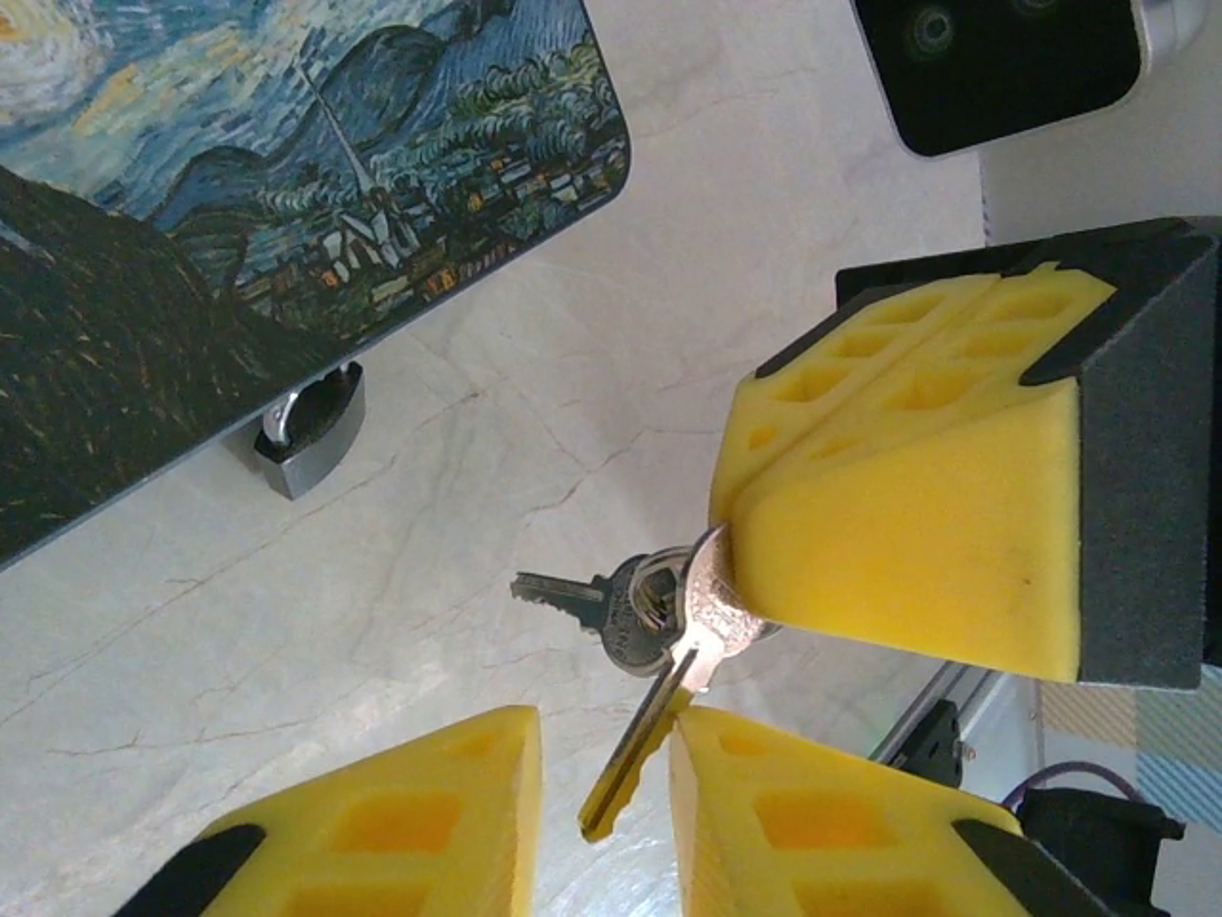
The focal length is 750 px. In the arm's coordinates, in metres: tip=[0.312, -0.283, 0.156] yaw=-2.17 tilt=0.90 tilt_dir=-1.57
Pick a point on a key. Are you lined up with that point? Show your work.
Key: pixel (718, 629)
Spot straight below the gripper: (606, 744)
Error right in the picture: about 0.006 m
Error up in the picture: about 0.015 m
Picture right, in the arm's axes = (cos(yaw), sin(yaw)) = (cos(-2.17), sin(-2.17)) = (-0.564, -0.826)
Picture up, in the arm's axes = (-sin(yaw), cos(yaw)) = (0.826, -0.564)
Move = error right * picture right + error up * picture up = 0.006 * (-0.564, -0.826) + 0.015 * (0.826, -0.564) = (0.009, -0.013) m
Target = tip + move = (0.312, -0.283) + (0.009, -0.013) = (0.321, -0.296) m
Distance to move = sqrt(0.009^2 + (-0.013)^2) = 0.016 m
Lined up (within 0.02 m)? 0.016 < 0.02, so yes
